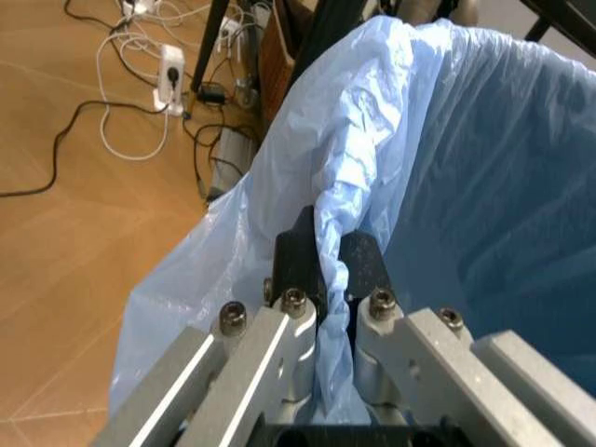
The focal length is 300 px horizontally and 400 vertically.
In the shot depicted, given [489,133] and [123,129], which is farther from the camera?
[123,129]

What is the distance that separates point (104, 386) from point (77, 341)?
0.302 ft

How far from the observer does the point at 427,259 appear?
222 millimetres

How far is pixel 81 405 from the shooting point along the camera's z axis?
55.6 cm

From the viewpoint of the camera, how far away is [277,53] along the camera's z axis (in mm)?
1018

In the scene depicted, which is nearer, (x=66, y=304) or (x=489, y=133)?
(x=489, y=133)

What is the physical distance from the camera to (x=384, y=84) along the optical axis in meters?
0.113

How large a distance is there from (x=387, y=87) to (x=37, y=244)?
0.826 m

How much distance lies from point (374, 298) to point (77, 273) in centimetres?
78.0

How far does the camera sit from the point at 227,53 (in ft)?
4.731

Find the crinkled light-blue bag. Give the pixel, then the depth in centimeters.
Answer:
[447, 157], 18.7 centimeters

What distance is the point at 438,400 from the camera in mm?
69

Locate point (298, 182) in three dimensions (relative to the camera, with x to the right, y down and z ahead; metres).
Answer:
(0.001, -0.013, 0.128)

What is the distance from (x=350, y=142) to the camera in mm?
104

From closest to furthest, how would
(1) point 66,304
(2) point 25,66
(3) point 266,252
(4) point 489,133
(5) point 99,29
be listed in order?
(3) point 266,252
(4) point 489,133
(1) point 66,304
(2) point 25,66
(5) point 99,29

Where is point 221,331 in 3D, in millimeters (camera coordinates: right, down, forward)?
(-23, 25, 92)

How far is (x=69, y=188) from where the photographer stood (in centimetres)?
76.3

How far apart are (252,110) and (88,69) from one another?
0.590 m
